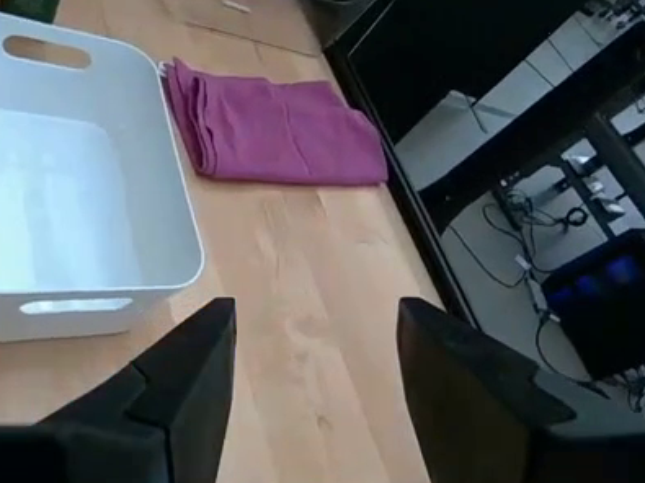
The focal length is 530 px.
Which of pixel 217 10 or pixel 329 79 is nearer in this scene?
pixel 217 10

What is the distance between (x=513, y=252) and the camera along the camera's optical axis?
2.589m

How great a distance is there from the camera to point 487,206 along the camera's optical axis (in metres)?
2.687

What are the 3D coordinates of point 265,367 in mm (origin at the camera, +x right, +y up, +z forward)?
(-43, -93, 391)

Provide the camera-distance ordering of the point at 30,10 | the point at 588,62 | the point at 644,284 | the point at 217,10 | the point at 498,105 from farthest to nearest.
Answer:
the point at 498,105, the point at 644,284, the point at 588,62, the point at 217,10, the point at 30,10

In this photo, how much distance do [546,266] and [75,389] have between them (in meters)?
2.689

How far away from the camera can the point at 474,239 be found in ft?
8.020

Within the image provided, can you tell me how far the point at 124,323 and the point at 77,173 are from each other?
130 millimetres

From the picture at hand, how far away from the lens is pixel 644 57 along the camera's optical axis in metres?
1.521

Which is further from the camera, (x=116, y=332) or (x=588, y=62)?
(x=588, y=62)

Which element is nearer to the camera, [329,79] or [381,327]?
[381,327]

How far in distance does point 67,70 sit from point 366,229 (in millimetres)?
317

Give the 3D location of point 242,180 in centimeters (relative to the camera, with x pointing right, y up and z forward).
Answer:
(-7.4, 5.6, 47.9)

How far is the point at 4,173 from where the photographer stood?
33.9 cm

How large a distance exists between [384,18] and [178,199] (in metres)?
1.528

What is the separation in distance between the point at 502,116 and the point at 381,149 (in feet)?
10.000

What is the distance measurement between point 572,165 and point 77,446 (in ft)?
10.921

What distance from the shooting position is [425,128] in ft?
9.021

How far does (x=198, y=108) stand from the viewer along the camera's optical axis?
45.8cm

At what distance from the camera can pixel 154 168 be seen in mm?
355

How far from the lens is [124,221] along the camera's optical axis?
377 millimetres

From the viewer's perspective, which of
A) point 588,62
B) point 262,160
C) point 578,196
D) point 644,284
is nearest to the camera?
point 262,160

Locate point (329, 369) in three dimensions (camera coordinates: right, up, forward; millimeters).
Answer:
(4, -102, 427)
